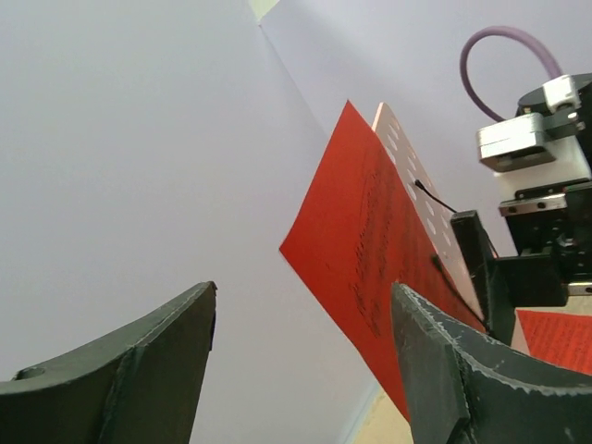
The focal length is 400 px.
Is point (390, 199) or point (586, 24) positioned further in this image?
point (586, 24)

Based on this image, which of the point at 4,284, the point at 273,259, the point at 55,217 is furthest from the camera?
the point at 273,259

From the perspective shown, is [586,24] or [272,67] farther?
[272,67]

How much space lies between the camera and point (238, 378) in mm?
809

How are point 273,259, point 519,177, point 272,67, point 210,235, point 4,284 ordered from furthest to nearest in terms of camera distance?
point 272,67
point 273,259
point 210,235
point 4,284
point 519,177

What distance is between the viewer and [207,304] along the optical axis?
5.47 inches

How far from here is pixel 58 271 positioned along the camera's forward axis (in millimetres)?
615

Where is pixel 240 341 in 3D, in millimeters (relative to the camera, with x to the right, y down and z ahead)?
(-113, 245, 821)

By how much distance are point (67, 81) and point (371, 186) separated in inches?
24.34

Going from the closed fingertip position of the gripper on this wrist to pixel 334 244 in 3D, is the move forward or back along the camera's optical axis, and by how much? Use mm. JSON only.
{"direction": "forward", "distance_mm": 34}

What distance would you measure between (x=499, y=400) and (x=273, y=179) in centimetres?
88.5

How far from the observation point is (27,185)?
1.980ft

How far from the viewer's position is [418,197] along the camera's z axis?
0.401 m

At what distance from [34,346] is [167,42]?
58.7 centimetres

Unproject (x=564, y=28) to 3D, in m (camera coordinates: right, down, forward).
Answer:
(0.463, -0.334, 0.651)

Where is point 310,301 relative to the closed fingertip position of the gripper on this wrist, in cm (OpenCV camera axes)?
(3.4, 16.5, 80.9)

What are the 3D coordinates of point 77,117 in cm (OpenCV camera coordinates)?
(-35.3, -17.0, 66.4)

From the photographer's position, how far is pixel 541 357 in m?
0.822

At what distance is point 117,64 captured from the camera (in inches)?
28.58

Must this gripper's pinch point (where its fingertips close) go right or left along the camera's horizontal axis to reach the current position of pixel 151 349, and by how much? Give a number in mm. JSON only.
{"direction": "left", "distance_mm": 35}

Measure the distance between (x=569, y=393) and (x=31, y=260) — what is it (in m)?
0.690

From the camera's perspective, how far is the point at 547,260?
0.283 m

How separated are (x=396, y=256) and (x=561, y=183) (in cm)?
13.3

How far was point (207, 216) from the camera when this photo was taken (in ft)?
2.625

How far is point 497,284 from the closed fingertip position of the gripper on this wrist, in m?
0.211

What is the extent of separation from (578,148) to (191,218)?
0.653 metres

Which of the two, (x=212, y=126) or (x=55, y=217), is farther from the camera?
(x=212, y=126)
